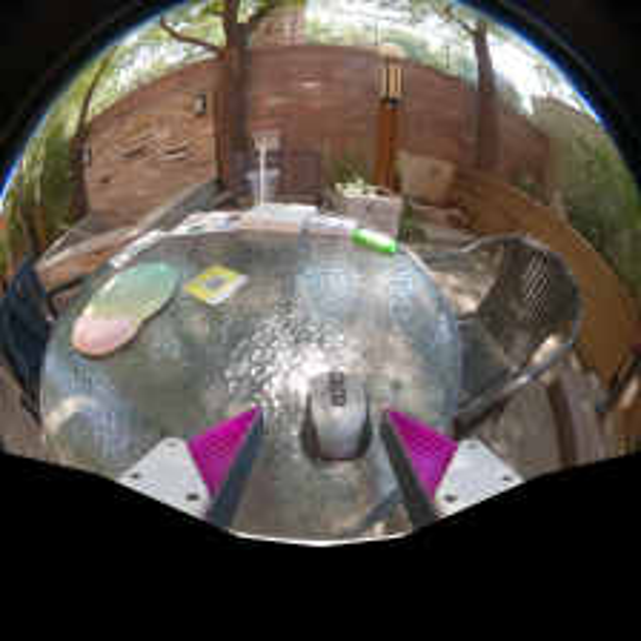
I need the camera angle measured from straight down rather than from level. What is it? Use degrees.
46 deg

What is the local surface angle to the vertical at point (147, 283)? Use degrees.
89 deg

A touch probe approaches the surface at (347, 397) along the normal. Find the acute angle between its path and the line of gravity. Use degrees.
11 deg

